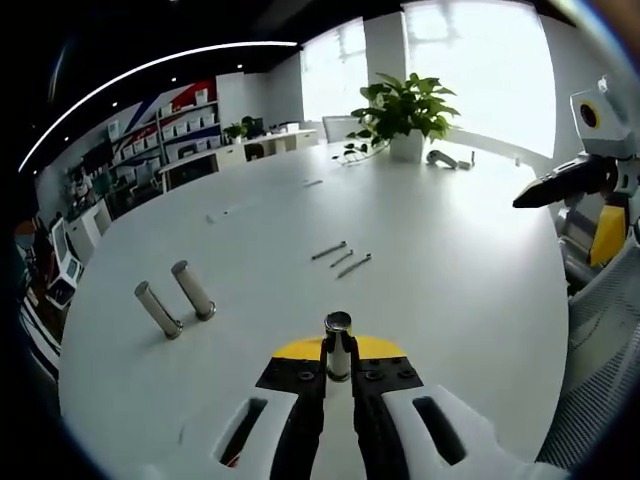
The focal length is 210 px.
**Tell me the distance from the viewpoint to the spot at (457, 225). (in millimetres) Roughly is fine. Return JSON.**
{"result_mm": 311}

**What depth does the camera see the spot at (390, 358) at, in millimetres? Roughly is fine. Return JSON.**
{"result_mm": 80}

**Estimate depth: the spot at (387, 69). (in millimetres) Roughly is fine. Return JSON.**
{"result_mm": 1897}

**With the spot at (229, 246) as zero, what's the depth of the spot at (474, 190), in millimetres? Roughly is fine. Return JSON.**
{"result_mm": 159}

**How much more distant than the spot at (249, 315) is the spot at (179, 202), in millimetres? Roughly is fine. Return JSON.**
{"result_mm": 339}

